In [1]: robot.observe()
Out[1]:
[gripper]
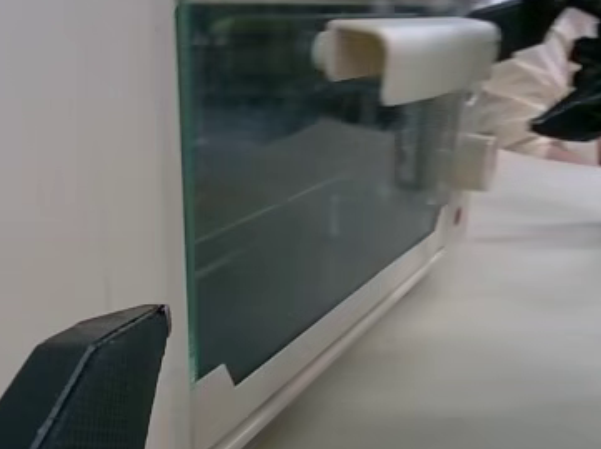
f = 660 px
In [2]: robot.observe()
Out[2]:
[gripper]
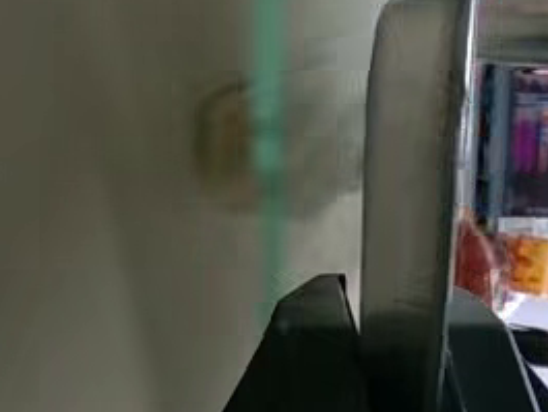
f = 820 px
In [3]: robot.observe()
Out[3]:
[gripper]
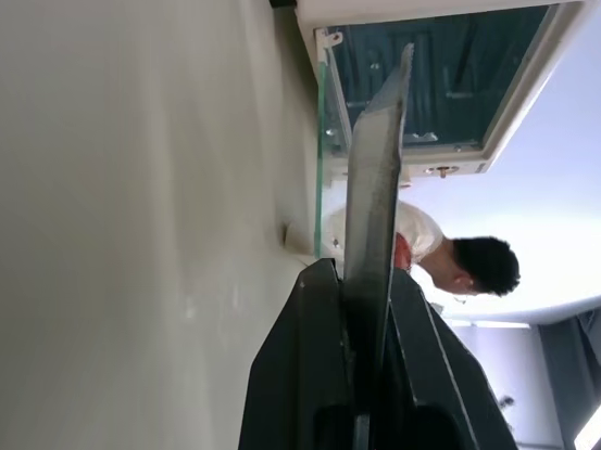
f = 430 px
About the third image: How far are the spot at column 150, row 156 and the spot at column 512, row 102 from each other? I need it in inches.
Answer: 16.5 inches
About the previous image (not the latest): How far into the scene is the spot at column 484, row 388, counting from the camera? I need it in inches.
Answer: 2.6 inches
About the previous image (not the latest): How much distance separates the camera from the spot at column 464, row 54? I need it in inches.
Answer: 2.4 inches
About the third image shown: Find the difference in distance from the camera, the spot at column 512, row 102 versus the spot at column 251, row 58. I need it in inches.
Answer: 8.0 inches
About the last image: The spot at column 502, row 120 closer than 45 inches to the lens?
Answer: yes
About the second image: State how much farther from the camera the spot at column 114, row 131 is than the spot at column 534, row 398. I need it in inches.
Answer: 3.3 inches
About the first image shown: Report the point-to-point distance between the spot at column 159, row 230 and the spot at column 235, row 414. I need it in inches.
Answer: 3.4 inches
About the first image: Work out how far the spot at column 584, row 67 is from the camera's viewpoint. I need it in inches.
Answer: 12.7 inches
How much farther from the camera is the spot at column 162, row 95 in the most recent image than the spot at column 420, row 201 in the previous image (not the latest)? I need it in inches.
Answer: 3.3 inches
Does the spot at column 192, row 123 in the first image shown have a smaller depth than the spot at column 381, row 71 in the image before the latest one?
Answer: no
